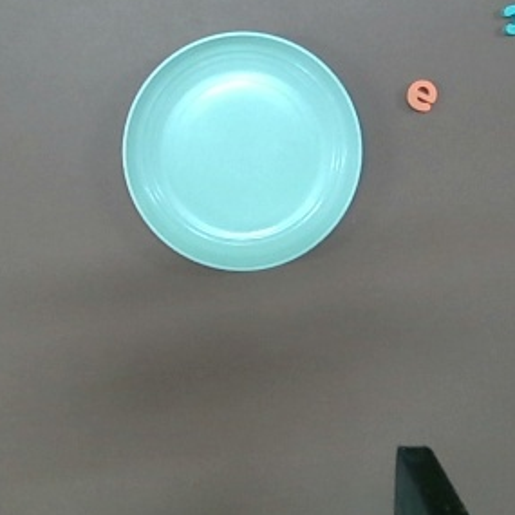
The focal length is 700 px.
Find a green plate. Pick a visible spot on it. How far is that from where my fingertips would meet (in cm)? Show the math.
Where the fingertips would meet: pixel (191, 462), depth ≈ 16.4 cm
Green plate: pixel (243, 134), depth ≈ 59.5 cm
Forward = object depth - fingertip depth = 59.5 - 16.4 = 43.1 cm
Right of the fingertips ≈ 1.7 cm
Down from the fingertips ≈ -11.6 cm
Total distance = sqrt(forward^2 + right^2 + down^2) = sqrt(43.1^2 + 1.7^2 + (-11.6)^2) = 44.7 cm
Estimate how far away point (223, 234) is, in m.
0.603
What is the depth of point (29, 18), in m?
0.583
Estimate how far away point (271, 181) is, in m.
0.600
